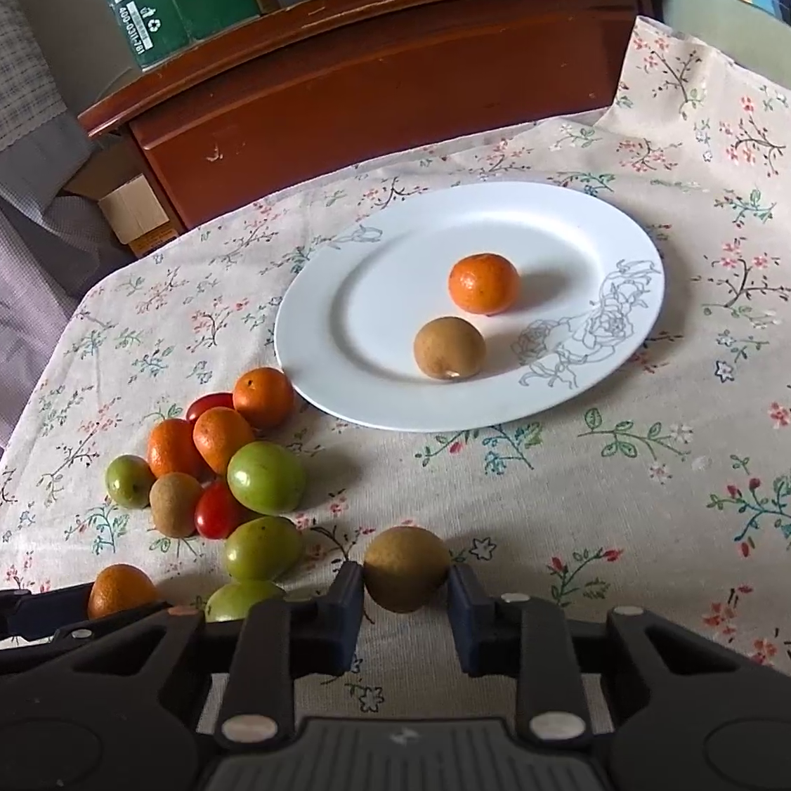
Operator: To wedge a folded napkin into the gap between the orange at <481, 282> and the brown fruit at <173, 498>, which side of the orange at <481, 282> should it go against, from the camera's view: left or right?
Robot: Left
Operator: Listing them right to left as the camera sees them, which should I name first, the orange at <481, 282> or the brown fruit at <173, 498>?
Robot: The orange
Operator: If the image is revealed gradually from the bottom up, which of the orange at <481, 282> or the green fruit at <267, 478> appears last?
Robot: The orange
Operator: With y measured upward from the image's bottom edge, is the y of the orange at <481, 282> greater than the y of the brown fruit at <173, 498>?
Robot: Yes
